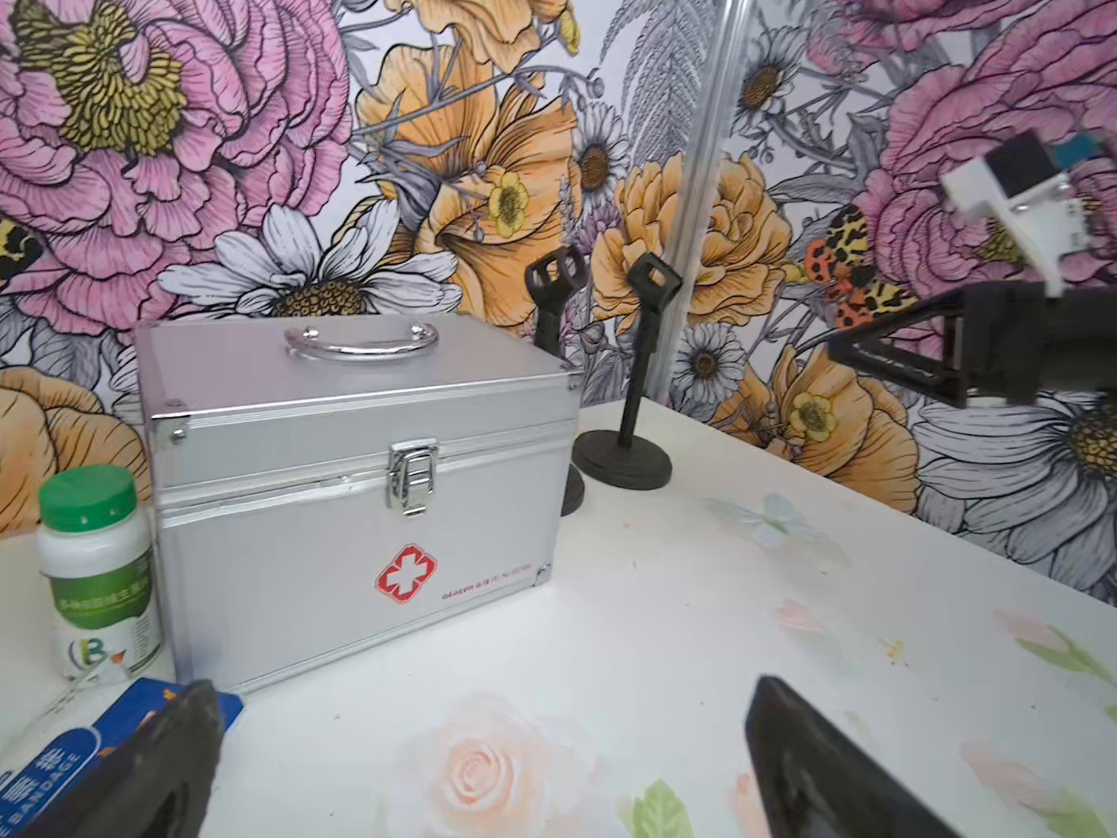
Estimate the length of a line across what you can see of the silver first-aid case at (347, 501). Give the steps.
Actual span ≈ 24.7 cm
Endpoints: (155, 508), (562, 494)
Apparent span = √((562 - 155)² + (508 - 494)²) = 407 px
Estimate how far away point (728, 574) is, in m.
0.460
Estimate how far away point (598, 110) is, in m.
0.665
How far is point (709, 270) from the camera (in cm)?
83.8
